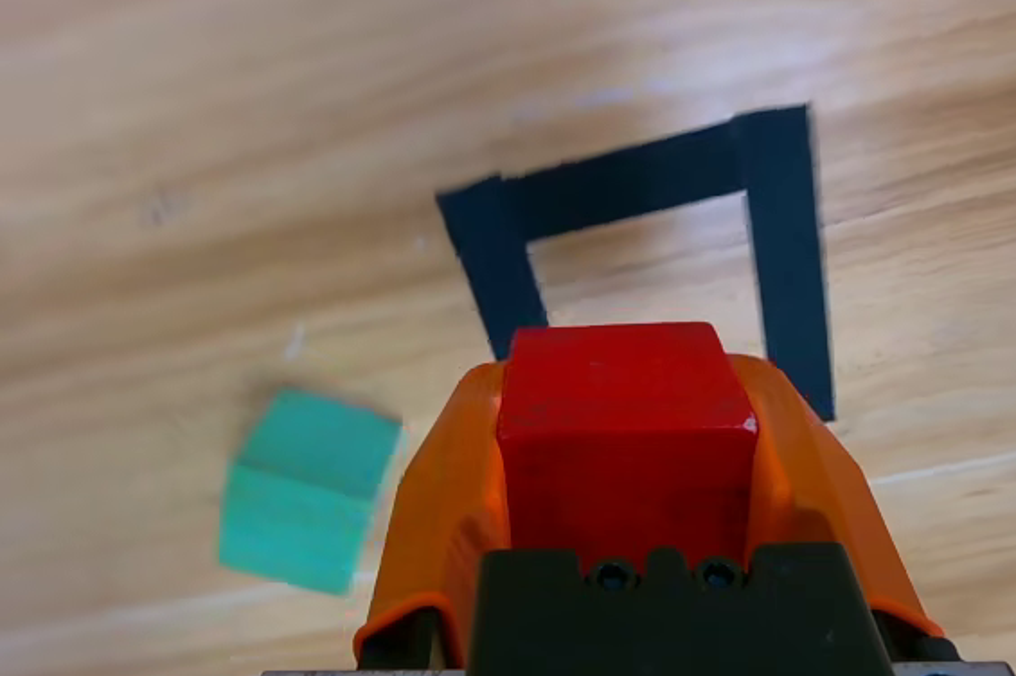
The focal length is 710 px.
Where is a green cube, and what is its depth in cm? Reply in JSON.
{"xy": [306, 475], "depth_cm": 19.8}
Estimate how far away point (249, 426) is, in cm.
23.4
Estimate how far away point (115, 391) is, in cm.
22.8
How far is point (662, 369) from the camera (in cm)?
12.2
